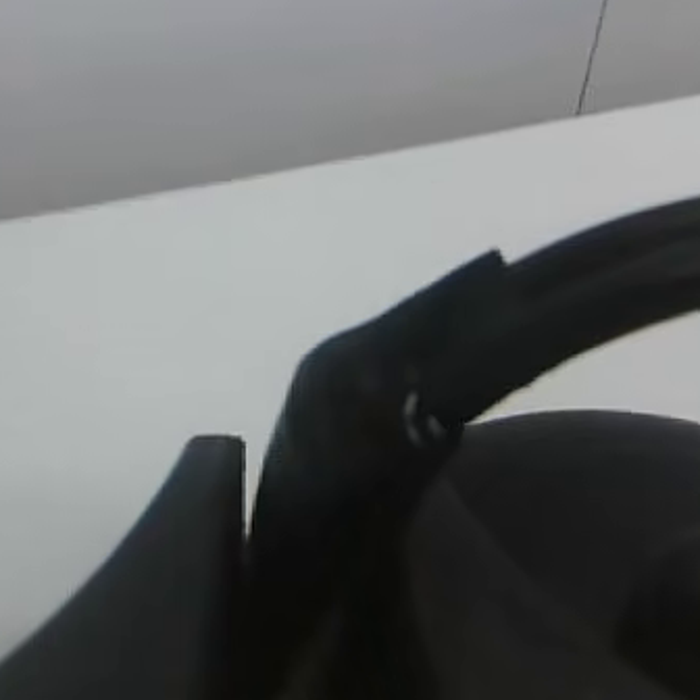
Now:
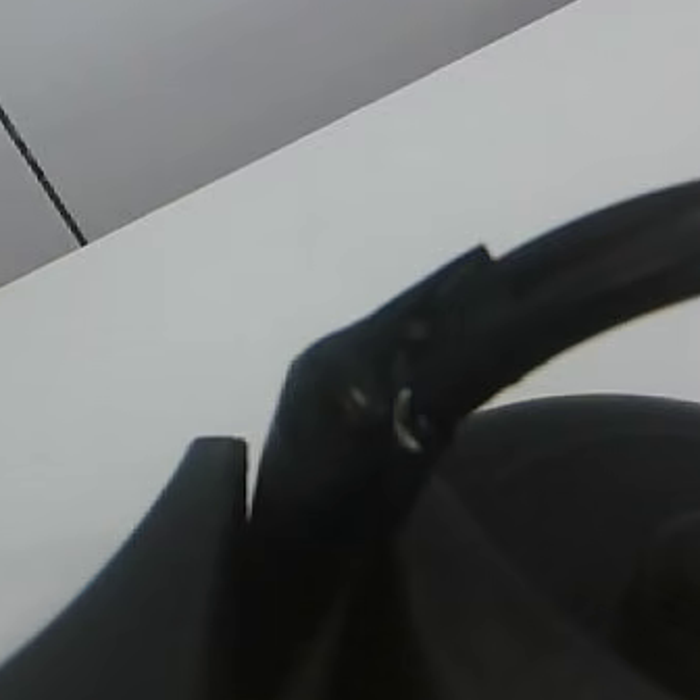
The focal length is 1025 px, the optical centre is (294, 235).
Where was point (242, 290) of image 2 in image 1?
[83, 322]
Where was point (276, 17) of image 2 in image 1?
[182, 78]
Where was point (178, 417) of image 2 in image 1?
out of view
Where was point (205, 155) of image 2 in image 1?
[77, 182]
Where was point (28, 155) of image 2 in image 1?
out of view
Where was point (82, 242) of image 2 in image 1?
out of view
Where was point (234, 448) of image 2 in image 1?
on the gripper
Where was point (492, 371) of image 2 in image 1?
on the gripper
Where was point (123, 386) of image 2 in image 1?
out of view
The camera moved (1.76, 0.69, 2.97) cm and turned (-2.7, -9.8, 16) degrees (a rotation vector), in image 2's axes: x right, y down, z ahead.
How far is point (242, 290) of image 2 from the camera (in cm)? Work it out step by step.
Match in image 1: (83, 322)
Lens distortion: small
Corrected for the turn = (83, 322) rotated by (2.7, 9.8, -16) degrees = (284, 302)
Disparity in x = 284 - 242 = 42 px
Pixels from centre = 284 - 294 = -10 px
Depth = (focal length · move right - pixels from centre · move ahead) / disparity = (1025 · 1.76 - (-10) · 2.97) / 42 = (1804 - (-29.7)) / 42 = 1833.7 / 42 = 43.7 cm
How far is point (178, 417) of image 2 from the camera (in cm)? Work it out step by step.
Match in image 1: out of view, so can't triangulate
Depth by eye ≈ 39.0 cm
